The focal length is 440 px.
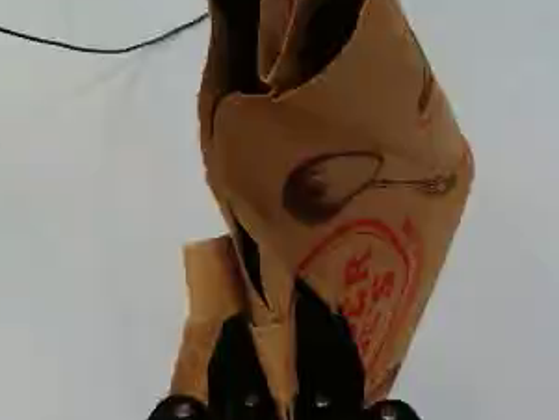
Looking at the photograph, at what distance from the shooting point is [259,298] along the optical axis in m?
0.171

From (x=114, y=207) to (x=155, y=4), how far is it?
650mm

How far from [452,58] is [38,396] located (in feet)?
4.099

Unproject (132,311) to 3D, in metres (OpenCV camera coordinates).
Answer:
(-0.318, 0.222, 0.956)

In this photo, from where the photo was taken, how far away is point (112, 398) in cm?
88.8

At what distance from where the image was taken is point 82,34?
51.38 inches

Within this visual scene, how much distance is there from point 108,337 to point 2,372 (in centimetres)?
23.6

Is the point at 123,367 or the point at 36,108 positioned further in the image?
the point at 36,108

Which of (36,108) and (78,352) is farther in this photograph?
(36,108)

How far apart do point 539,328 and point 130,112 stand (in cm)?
107.5

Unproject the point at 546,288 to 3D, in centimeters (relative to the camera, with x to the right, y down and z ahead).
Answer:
(54.9, 16.4, 89.5)

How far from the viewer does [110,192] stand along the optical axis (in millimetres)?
1080

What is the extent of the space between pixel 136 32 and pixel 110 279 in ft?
2.380

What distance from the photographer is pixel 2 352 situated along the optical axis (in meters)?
0.948

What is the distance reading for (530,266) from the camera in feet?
3.006

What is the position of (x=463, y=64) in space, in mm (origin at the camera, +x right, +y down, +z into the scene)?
(471, -371, 1142)

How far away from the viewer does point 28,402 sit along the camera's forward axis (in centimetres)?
90.1

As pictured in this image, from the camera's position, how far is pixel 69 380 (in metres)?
0.911

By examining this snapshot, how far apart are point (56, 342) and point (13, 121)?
2.043 feet

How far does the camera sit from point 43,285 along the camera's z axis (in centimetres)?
100.0

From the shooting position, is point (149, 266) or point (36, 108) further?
point (36, 108)
